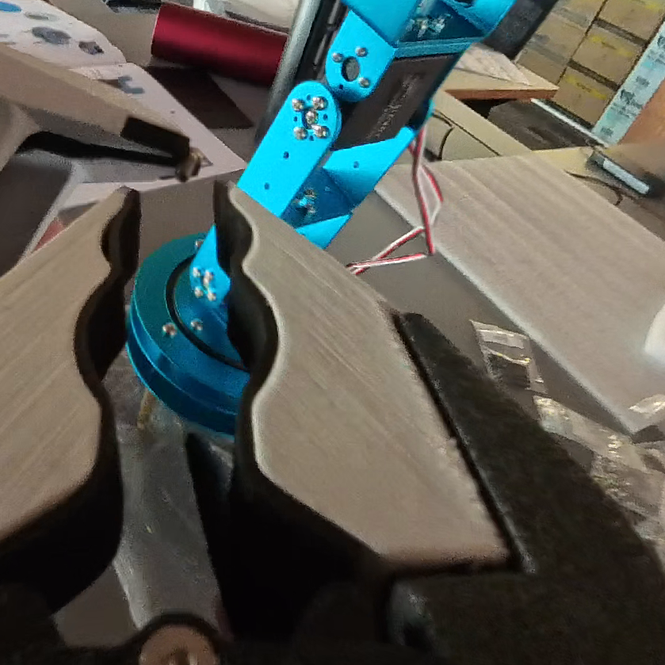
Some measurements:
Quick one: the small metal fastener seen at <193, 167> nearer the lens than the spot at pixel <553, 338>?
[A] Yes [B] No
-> [A] Yes
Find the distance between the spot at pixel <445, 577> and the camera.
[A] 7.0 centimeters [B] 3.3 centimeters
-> [A] 7.0 centimeters
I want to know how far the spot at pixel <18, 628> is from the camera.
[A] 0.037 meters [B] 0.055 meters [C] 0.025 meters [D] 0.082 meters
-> [B] 0.055 meters
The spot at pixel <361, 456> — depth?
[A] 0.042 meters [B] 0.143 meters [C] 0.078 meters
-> [C] 0.078 meters
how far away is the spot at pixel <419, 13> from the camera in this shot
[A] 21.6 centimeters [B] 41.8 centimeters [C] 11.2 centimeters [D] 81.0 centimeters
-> [A] 21.6 centimeters
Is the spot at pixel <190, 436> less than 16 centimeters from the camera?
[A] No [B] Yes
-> [A] No
